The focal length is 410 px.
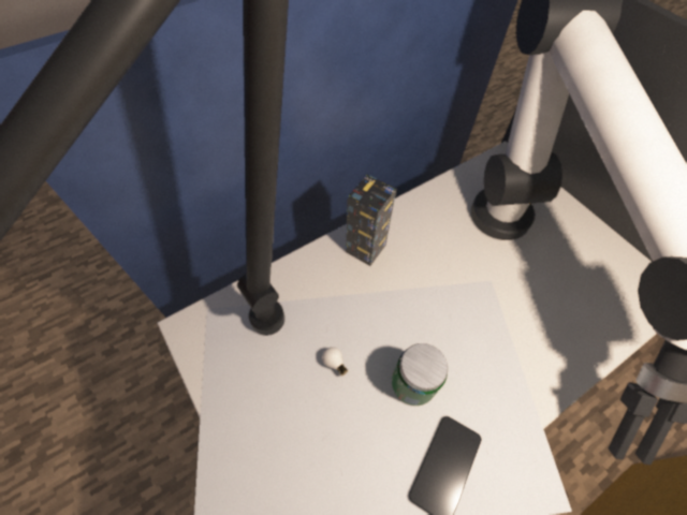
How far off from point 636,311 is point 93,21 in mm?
1019

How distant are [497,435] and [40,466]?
1415 millimetres

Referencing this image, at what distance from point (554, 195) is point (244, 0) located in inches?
28.61

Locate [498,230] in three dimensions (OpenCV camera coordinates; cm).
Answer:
(35.1, -6.2, 93.4)

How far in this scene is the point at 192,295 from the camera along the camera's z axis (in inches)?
42.00

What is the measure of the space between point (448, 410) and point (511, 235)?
1.383 ft

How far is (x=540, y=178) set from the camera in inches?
32.70

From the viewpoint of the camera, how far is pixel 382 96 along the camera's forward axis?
0.915 metres

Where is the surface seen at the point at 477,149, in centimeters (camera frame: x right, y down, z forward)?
(67.8, -54.8, 209.5)

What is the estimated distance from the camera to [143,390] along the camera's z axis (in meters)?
1.446

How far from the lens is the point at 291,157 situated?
0.895 meters

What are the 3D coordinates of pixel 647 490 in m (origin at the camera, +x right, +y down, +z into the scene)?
(0.814, 0.624, 1.104)

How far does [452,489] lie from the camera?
68.4 centimetres

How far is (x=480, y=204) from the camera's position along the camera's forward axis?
970mm

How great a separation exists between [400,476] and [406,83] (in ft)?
2.620

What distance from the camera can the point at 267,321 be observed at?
2.632ft

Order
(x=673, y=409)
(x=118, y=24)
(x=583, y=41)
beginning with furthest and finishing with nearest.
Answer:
(x=583, y=41)
(x=673, y=409)
(x=118, y=24)

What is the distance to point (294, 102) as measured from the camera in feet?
2.588

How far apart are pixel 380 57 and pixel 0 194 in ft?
2.356

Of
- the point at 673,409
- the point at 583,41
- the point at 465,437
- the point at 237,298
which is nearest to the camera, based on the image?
the point at 673,409

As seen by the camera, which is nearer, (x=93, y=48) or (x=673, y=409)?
(x=93, y=48)

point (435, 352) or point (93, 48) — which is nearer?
point (93, 48)

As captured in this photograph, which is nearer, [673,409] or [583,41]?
[673,409]
